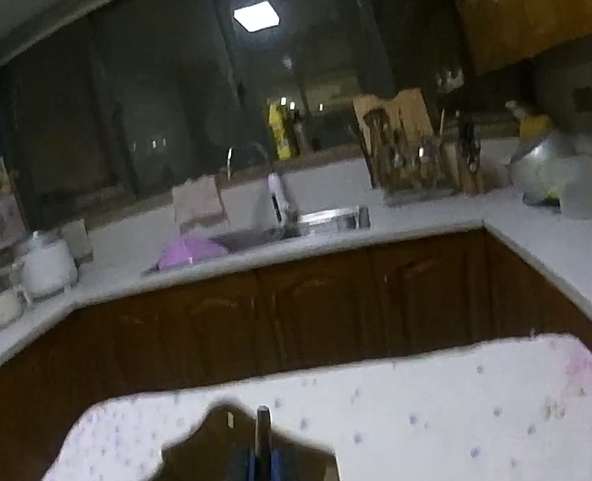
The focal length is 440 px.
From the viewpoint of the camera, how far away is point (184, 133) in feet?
6.608

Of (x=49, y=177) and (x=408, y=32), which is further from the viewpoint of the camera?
(x=49, y=177)

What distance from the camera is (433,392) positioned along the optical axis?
52.2 cm

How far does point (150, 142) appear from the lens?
204.9 centimetres

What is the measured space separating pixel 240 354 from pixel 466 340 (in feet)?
2.454

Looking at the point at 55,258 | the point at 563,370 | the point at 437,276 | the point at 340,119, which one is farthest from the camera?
the point at 340,119

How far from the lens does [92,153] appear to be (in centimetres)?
209.5

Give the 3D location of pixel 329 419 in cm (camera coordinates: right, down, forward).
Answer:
(4.5, 22.2, 51.6)

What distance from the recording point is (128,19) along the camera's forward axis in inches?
76.30

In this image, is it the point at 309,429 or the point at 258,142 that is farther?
the point at 258,142

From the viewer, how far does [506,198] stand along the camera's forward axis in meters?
1.402

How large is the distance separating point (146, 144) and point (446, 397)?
192.0 cm

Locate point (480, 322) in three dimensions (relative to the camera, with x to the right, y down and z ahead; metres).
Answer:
(0.585, 0.232, 1.287)

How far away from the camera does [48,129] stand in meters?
2.091

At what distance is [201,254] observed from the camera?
158.0 cm

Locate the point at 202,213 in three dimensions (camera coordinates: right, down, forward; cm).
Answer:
(-40.2, -12.3, 188.6)

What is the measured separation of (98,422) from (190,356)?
83.4 cm

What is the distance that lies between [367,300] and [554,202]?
0.665 m

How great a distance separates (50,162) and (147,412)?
1.994 m

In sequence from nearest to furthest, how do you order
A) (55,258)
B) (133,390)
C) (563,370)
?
(563,370), (133,390), (55,258)

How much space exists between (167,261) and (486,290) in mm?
1103

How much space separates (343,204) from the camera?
179.5cm

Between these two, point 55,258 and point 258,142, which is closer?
point 55,258
